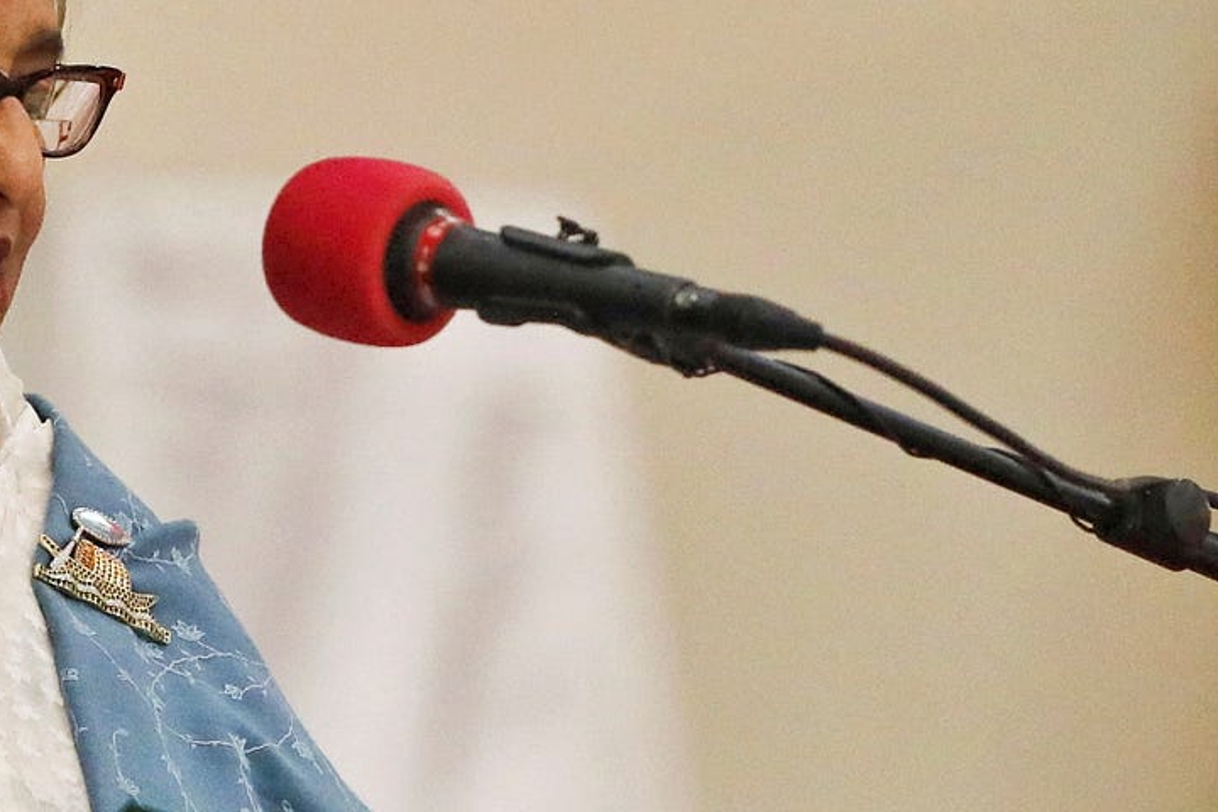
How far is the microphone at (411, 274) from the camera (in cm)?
395.8
